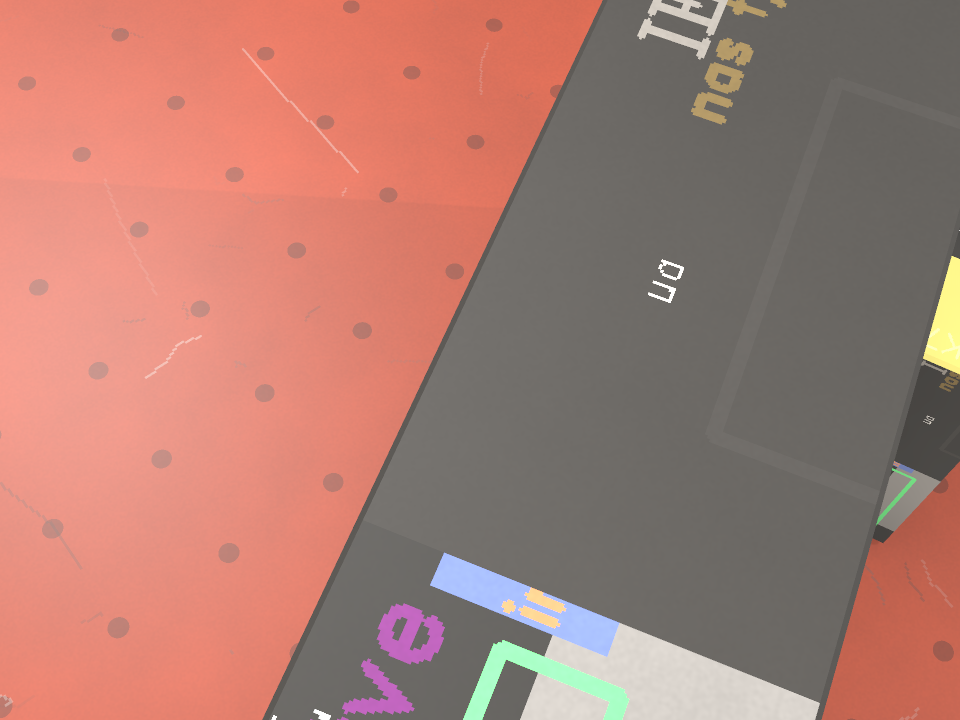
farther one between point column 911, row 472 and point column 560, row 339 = point column 911, row 472
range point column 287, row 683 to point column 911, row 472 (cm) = 18
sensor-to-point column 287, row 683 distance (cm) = 14
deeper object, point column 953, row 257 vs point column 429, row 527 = point column 953, row 257
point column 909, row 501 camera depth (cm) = 30
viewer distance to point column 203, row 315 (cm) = 34
